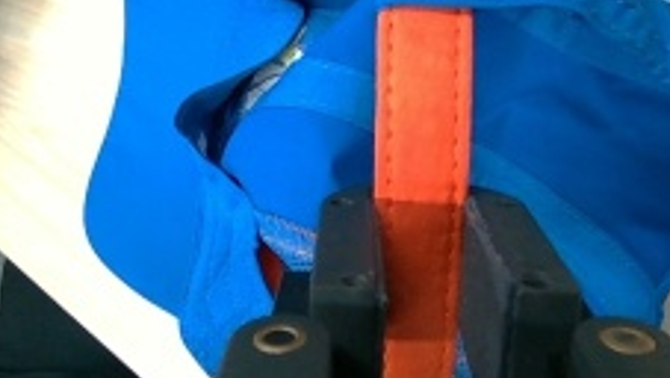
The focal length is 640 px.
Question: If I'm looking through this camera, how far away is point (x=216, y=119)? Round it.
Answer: From the viewpoint of this photo, point (x=216, y=119) is 24 centimetres away.

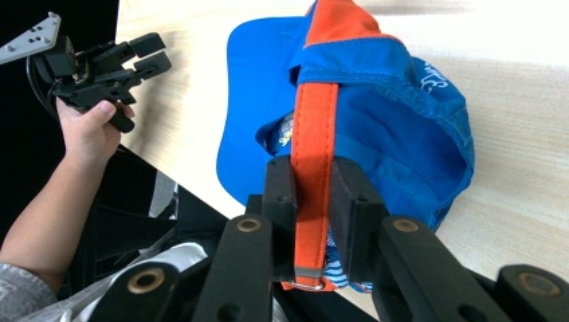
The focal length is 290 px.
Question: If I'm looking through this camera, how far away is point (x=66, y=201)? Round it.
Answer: From the viewpoint of this photo, point (x=66, y=201) is 41 centimetres away.

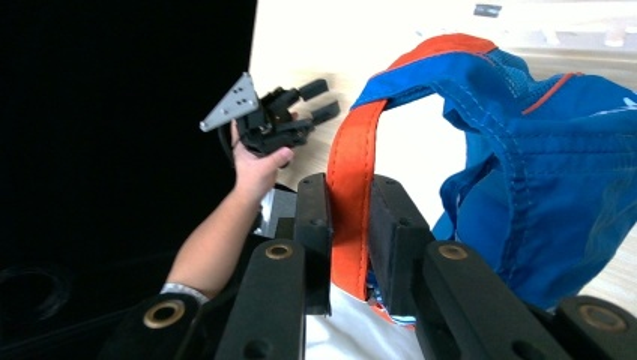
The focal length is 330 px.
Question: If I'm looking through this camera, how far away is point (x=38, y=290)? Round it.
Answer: From the viewpoint of this photo, point (x=38, y=290) is 103 centimetres away.

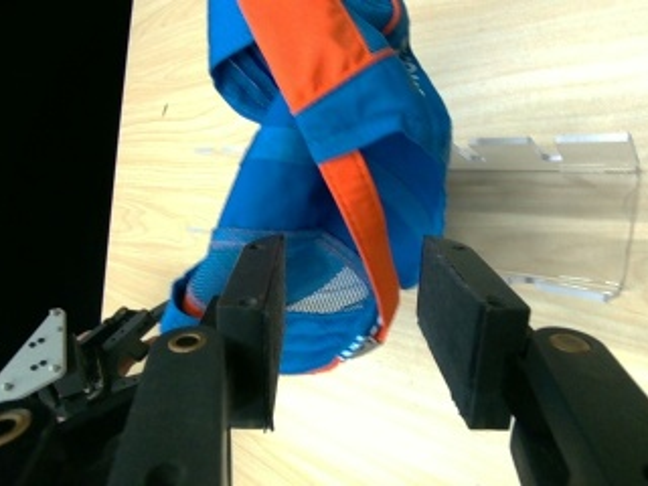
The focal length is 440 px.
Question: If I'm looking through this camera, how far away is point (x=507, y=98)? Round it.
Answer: From the viewpoint of this photo, point (x=507, y=98) is 27 centimetres away.

